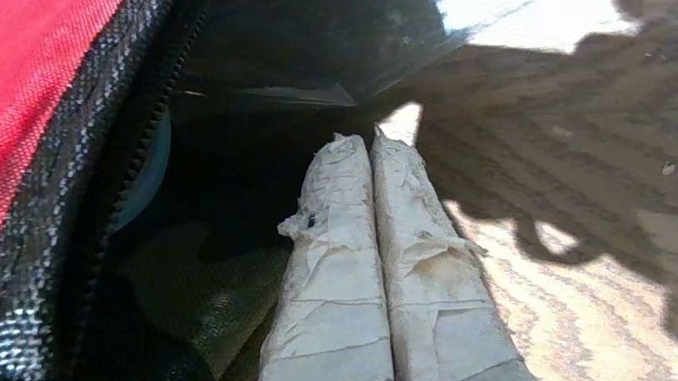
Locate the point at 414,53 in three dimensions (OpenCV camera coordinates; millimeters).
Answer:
(23, -41, 163)

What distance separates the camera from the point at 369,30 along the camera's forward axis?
163mm

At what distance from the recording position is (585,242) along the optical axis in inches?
6.78

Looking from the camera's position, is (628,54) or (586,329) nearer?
(628,54)

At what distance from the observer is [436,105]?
6.62 inches

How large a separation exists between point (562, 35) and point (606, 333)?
0.104 meters

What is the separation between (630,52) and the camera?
14.2cm

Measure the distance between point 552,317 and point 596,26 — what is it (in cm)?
10.0

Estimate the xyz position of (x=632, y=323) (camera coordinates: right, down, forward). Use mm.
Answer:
(97, 44, 180)

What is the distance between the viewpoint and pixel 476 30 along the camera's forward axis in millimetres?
154

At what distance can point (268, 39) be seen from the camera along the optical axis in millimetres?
175

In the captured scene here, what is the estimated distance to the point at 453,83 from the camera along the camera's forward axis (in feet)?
0.536

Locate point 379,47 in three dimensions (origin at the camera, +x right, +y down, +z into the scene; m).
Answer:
(0.012, -0.044, 0.165)

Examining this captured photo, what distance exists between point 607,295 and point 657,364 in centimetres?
3.2

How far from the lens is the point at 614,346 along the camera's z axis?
18.7cm

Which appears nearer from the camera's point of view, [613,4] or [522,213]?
[613,4]

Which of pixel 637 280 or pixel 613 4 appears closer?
pixel 613 4

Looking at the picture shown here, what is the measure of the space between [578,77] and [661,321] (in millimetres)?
87

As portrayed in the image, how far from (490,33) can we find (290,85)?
0.218 feet

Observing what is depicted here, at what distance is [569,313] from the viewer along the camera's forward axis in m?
0.187
